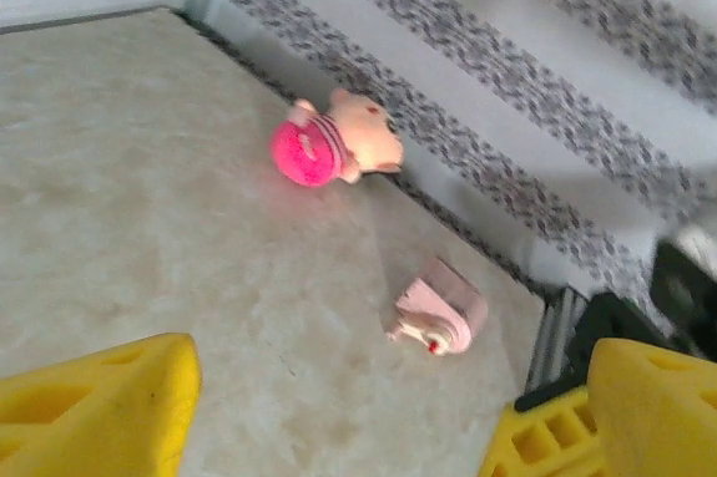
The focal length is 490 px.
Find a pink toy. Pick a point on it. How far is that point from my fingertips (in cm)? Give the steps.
Where the fingertips would meet: at (395, 361), depth ≈ 9.4 cm
Pink toy: at (442, 311), depth ≈ 50.3 cm
Ahead = object depth − fingertip depth = 50.3 − 9.4 = 40.9 cm
Right of the fingertips ≈ 5.2 cm
Down from the fingertips ≈ 9.9 cm
Total distance = √(ahead² + right² + down²) = √(40.9² + 5.2² + 9.9²) = 42.4 cm
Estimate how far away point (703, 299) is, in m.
0.145
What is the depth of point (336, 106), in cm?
64.1
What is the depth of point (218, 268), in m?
0.467
